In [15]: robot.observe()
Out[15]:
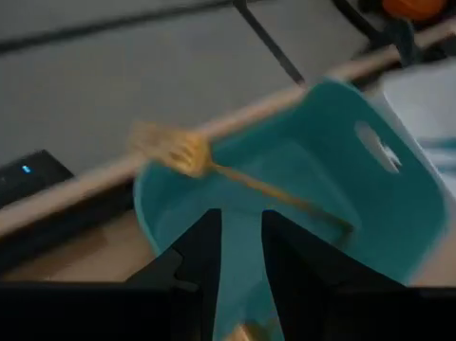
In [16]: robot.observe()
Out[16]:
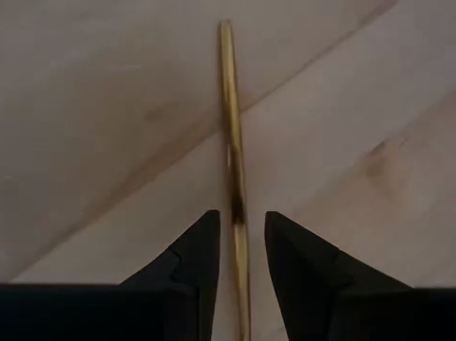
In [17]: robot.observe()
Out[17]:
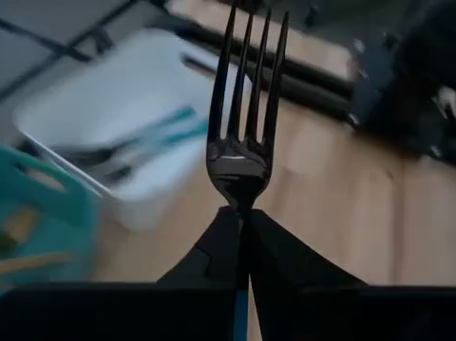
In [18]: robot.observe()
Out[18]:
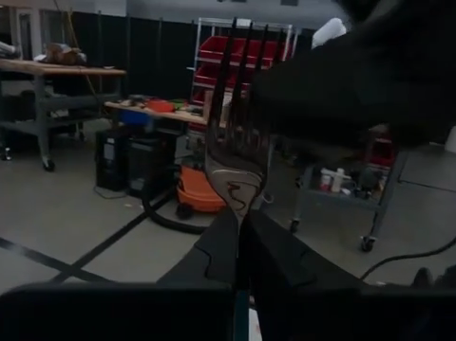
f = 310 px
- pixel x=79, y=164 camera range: 3298 millimeters
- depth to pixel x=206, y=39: 3741 millimeters
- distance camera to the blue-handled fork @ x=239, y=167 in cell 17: 102 millimeters
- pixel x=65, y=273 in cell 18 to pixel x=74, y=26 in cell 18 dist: 3701 millimeters
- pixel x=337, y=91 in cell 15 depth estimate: 253 millimeters
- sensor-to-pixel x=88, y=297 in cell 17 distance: 33 millimeters
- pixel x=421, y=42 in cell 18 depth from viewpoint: 116 millimeters
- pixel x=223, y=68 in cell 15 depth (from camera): 1442 millimeters
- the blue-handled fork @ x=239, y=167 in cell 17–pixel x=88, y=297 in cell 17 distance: 73 millimeters
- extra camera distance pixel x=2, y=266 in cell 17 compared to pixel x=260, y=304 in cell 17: 152 millimeters
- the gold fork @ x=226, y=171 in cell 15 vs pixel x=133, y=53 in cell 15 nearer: the gold fork @ x=226, y=171 in cell 15
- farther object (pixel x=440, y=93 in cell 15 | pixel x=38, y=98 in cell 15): pixel x=38, y=98 in cell 15
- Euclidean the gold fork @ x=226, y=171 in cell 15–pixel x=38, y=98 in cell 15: 1138 millimeters
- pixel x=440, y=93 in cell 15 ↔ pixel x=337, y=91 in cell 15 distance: 177 millimeters
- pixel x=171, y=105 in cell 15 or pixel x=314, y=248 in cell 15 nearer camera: pixel x=314, y=248 in cell 15
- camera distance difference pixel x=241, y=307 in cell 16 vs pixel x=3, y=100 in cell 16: 41 millimeters
